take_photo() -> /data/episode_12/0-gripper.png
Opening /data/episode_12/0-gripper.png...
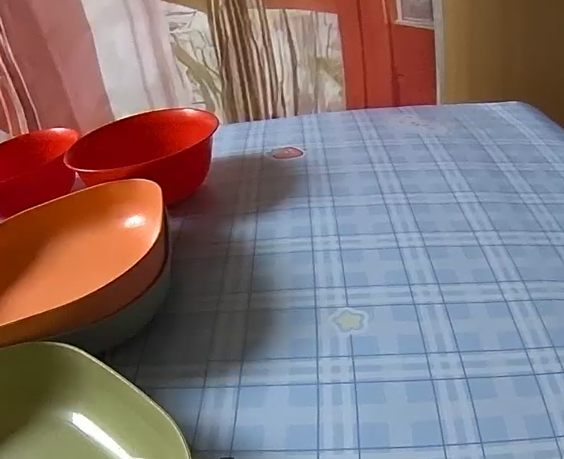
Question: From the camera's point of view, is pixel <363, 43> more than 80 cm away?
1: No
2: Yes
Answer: 1: No

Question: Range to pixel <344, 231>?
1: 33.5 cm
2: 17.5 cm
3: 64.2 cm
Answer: 1: 33.5 cm

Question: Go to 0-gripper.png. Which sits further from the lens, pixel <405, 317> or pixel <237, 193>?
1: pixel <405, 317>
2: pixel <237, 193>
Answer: 2: pixel <237, 193>

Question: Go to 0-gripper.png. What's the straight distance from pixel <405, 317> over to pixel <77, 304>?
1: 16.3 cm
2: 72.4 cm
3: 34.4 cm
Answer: 1: 16.3 cm

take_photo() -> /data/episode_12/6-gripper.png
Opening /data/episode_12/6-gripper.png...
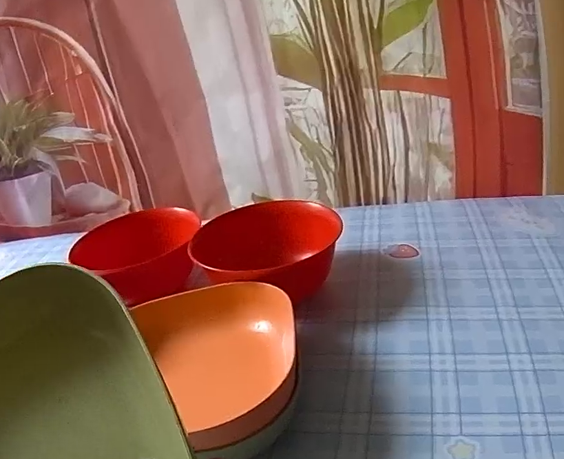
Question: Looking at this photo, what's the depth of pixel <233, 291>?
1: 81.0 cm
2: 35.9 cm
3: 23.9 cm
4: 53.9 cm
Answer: 2: 35.9 cm

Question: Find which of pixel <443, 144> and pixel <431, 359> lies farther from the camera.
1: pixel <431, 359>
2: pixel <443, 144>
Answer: 2: pixel <443, 144>

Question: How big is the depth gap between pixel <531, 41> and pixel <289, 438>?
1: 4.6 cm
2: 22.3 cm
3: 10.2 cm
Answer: 2: 22.3 cm

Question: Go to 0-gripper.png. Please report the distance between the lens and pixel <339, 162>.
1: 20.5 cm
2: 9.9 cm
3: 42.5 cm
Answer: 3: 42.5 cm

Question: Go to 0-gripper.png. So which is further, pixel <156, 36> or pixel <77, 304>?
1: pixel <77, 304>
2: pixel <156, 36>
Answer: 2: pixel <156, 36>

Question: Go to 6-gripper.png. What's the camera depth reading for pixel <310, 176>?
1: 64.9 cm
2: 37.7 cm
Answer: 1: 64.9 cm

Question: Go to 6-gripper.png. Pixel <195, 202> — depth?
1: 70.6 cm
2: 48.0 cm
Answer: 1: 70.6 cm

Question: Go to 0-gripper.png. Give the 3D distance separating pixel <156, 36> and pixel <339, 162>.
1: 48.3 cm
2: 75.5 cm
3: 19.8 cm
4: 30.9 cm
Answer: 4: 30.9 cm

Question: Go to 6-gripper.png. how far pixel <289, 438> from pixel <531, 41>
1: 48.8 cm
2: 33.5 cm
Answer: 1: 48.8 cm

